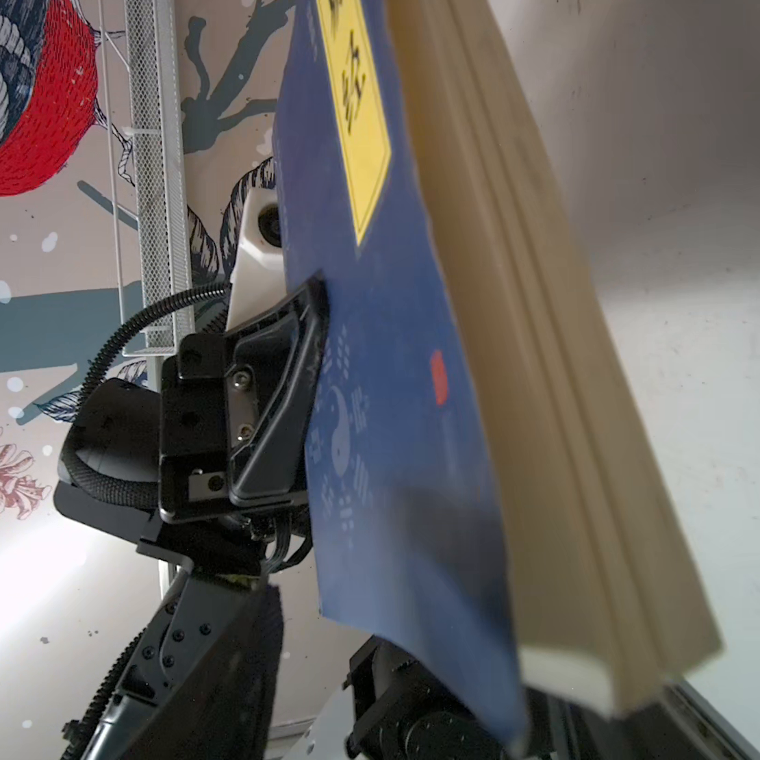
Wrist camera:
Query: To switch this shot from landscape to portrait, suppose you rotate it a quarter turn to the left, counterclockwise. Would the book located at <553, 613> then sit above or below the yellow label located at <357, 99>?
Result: above
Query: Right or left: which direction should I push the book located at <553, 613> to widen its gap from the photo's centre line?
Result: right
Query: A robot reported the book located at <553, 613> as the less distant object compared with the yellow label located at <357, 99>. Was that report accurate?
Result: yes
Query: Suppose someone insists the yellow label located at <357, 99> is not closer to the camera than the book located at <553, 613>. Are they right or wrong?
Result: right
